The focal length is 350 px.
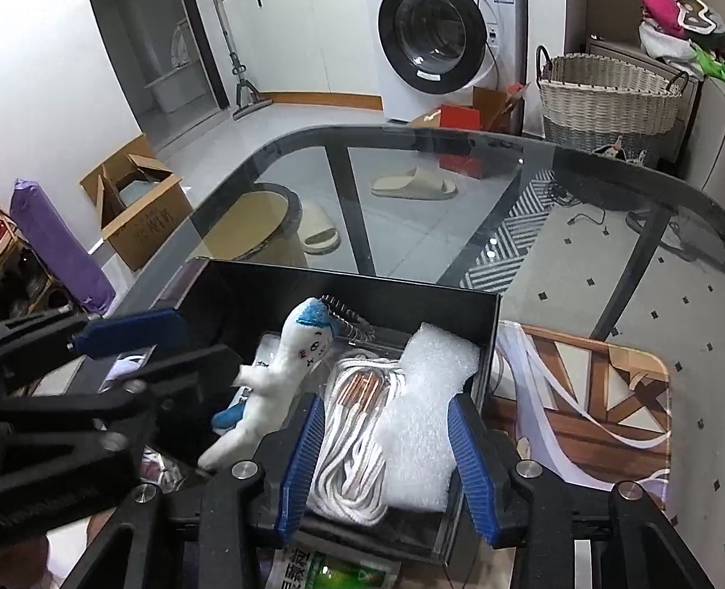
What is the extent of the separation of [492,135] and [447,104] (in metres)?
0.93

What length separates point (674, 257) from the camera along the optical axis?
2.206 feet

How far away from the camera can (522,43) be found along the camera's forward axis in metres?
0.84

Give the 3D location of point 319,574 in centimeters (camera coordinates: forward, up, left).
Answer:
(14.0, -14.4, 2.5)

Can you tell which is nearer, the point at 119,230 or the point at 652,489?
the point at 652,489

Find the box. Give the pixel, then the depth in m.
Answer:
(347, 287), 0.185 m

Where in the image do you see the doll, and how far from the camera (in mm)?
[284,379], 187 mm

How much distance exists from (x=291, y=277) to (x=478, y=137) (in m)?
0.34

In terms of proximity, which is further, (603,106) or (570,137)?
(570,137)

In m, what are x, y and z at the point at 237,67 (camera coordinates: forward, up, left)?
(1.771, 1.421, 0.802)

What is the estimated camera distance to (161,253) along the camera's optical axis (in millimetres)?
369

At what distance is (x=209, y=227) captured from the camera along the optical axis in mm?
413

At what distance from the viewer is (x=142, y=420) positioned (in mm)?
90

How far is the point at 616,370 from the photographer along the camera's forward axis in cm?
18.3

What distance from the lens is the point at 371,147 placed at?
1.508ft

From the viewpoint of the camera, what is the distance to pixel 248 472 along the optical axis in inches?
2.92

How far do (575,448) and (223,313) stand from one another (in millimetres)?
234

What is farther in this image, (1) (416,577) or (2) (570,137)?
(2) (570,137)
